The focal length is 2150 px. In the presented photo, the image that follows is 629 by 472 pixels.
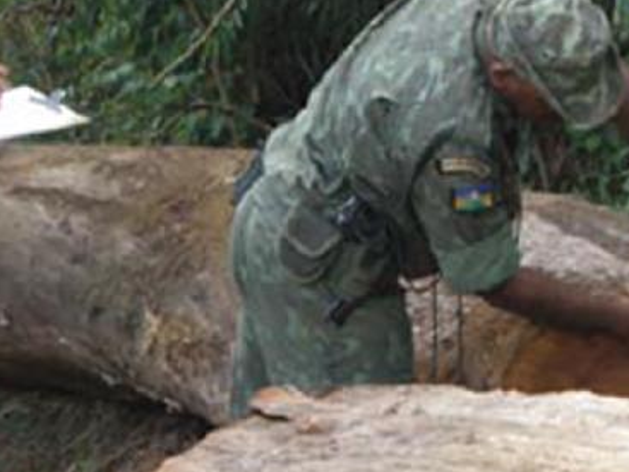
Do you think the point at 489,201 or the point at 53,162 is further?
the point at 53,162

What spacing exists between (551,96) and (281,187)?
0.64 m

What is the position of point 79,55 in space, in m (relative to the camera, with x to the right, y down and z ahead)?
(-0.89, -0.68, 8.25)

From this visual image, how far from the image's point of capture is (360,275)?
427 centimetres

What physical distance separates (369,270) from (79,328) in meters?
1.57

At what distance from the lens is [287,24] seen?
8107mm

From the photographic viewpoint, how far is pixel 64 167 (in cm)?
599

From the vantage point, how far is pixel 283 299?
171 inches

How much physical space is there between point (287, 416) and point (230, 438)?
0.11m

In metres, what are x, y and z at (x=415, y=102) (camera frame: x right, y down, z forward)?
(0.19, -0.25, 4.07)

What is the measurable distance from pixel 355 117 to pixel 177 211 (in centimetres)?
147

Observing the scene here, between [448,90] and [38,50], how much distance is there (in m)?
4.67

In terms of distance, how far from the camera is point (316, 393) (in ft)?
12.9

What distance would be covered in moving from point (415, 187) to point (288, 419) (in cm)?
63

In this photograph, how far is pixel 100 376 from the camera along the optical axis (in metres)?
5.73

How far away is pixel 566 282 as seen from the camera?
4.25 metres

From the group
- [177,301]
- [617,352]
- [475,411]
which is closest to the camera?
[475,411]

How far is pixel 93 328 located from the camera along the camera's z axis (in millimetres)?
5595

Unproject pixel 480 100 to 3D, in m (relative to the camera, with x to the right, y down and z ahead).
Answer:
(0.31, -0.26, 4.06)

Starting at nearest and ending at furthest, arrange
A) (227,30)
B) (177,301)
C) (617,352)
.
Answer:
(617,352) < (177,301) < (227,30)

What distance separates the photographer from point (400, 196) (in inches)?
164

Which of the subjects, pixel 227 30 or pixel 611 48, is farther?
pixel 227 30

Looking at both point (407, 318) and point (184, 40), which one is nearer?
point (407, 318)
